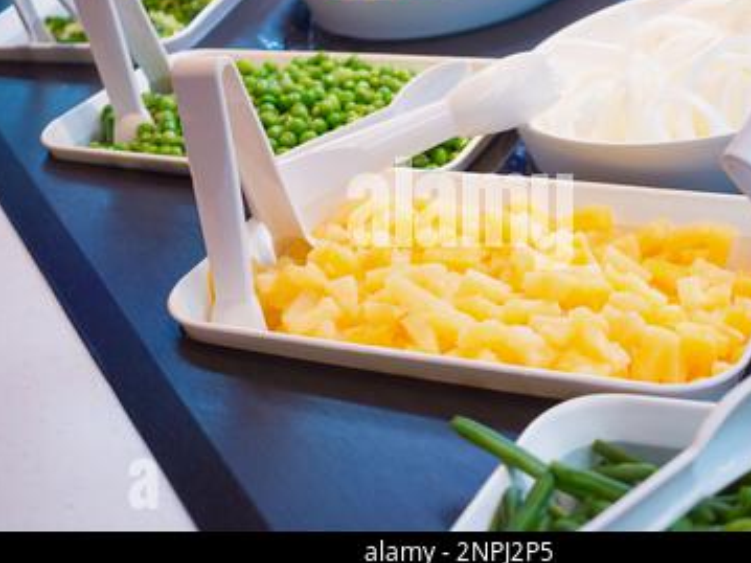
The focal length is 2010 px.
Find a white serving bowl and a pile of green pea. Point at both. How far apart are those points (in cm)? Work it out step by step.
White serving bowl: at (706, 151), depth: about 111.0 cm
Pile of green pea: at (287, 107), depth: about 133.0 cm
Difference in the image plane: about 25.3 cm
Depth difference = 133.0 - 111.0 = 22.0 cm
Total distance = sqrt(difference in the image plane^2 + depth difference^2) = sqrt(25.3^2 + 22.0^2) = 33.5 cm
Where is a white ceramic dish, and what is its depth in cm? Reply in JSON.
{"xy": [513, 375], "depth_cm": 98.9}
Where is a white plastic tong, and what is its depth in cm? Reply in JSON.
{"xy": [316, 166], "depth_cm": 114.8}
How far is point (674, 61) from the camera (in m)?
1.188
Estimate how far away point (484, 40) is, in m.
1.429
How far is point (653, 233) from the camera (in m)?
1.072
